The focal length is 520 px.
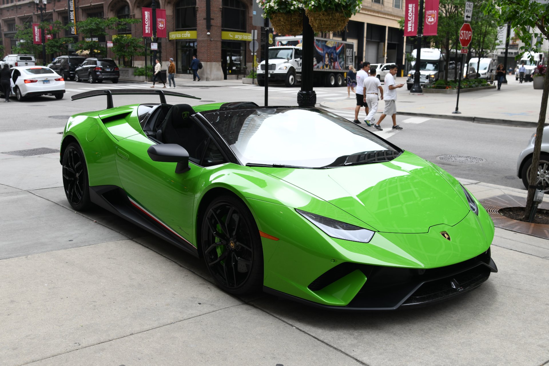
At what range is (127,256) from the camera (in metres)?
4.50

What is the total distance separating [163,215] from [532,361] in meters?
2.92

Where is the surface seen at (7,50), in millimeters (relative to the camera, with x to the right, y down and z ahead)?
(-39759, -19698, 76938)

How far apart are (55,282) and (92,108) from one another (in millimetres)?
15678

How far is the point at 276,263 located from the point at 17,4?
8332 cm

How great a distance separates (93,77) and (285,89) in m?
13.3

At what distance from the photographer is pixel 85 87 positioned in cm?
3091

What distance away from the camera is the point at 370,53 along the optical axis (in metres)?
61.0

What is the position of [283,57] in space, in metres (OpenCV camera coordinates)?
(0.57, -8.29, 34.00)

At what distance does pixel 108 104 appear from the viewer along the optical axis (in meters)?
6.04

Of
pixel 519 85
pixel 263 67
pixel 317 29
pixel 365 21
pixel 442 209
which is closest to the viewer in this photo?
pixel 442 209

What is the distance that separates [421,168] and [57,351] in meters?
2.95

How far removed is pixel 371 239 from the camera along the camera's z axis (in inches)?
124

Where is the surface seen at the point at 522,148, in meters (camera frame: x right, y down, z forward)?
(5.52, -0.76, 11.49)

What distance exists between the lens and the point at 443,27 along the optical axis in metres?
28.1

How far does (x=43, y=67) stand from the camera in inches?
904

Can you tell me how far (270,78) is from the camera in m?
34.5

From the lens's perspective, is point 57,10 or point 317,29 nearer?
point 317,29

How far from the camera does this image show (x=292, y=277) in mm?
3248

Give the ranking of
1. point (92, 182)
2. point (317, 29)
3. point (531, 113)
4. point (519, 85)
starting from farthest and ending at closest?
1. point (519, 85)
2. point (531, 113)
3. point (317, 29)
4. point (92, 182)

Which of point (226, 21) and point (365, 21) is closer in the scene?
point (226, 21)

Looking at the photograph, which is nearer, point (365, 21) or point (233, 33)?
point (233, 33)

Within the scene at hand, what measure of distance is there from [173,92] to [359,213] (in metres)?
3.60
